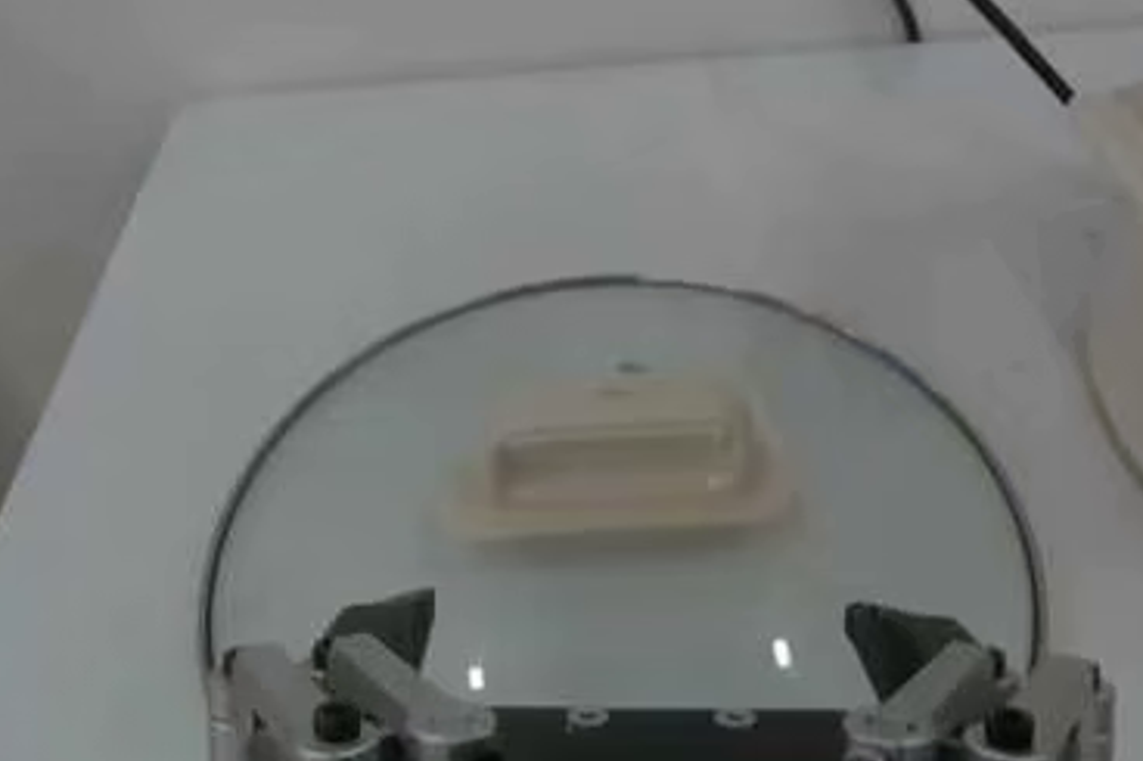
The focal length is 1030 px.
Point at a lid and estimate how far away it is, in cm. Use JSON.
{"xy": [628, 461], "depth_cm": 32.9}
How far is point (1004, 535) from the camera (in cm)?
35.1
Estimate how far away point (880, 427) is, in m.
0.39
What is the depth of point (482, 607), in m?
0.34
